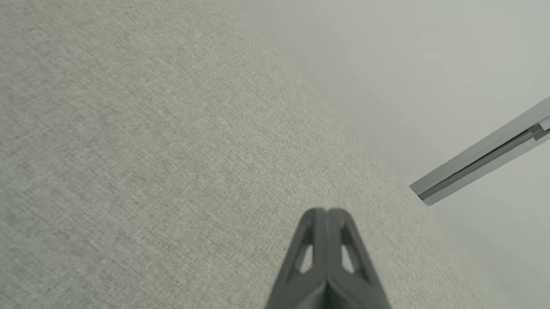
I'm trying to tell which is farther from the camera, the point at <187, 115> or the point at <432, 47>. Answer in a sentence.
The point at <432, 47> is the farther one.
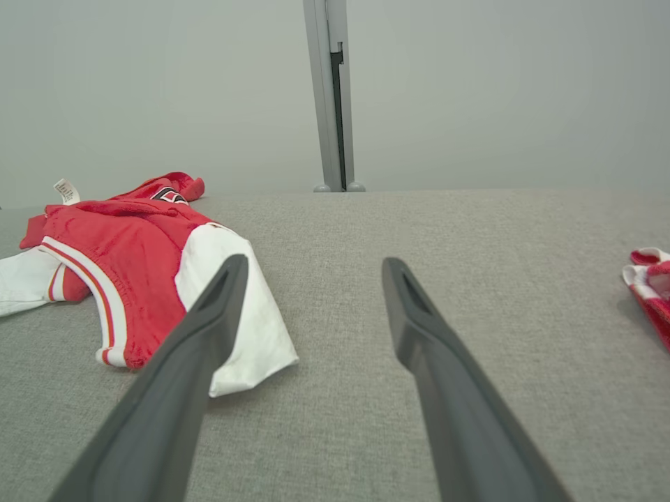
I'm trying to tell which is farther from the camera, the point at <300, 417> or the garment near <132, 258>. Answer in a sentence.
The garment near <132, 258> is the farther one.
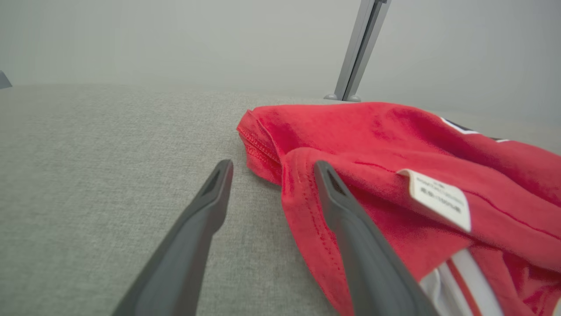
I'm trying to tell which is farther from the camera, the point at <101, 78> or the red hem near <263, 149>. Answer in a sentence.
The point at <101, 78> is the farther one.
